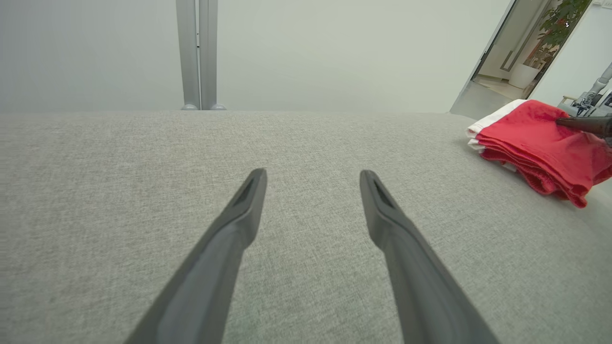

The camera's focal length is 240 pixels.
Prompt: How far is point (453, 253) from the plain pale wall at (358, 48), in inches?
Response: 24.5 in

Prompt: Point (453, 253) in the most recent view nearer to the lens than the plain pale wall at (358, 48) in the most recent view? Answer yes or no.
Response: yes

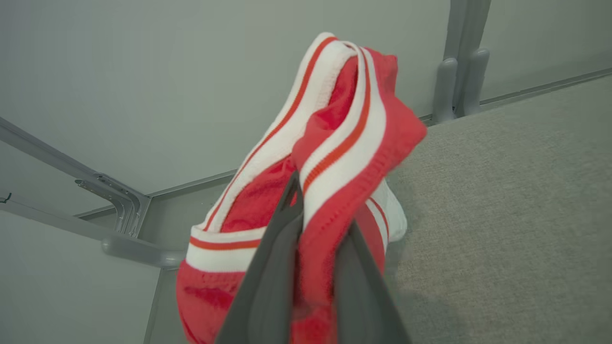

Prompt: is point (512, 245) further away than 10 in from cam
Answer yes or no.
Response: no

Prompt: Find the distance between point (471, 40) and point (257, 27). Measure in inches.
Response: 15.8 in

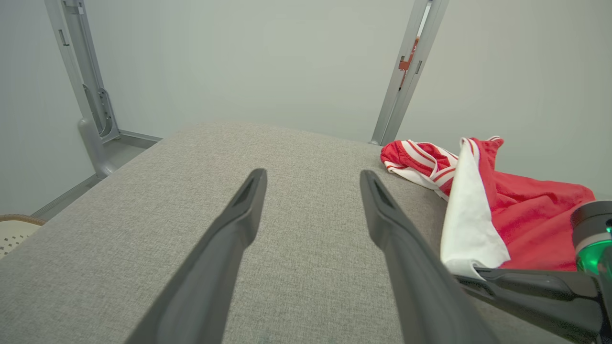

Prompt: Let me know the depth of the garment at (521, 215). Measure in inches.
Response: 11.1 in

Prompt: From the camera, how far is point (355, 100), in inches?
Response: 27.9 in

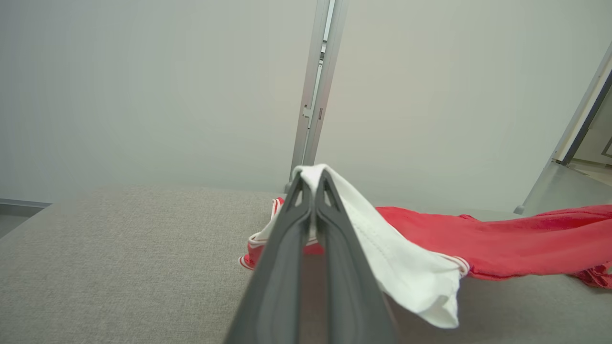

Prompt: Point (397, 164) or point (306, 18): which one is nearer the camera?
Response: point (306, 18)

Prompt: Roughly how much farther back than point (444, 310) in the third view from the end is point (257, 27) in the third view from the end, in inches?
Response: 9.4 in

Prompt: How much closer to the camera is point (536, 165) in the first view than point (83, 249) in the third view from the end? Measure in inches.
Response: 6.9 in

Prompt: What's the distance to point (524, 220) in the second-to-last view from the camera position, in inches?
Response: 11.1 in

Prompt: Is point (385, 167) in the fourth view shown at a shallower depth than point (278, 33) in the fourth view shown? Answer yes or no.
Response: no

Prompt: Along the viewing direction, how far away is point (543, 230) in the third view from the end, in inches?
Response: 6.7 in

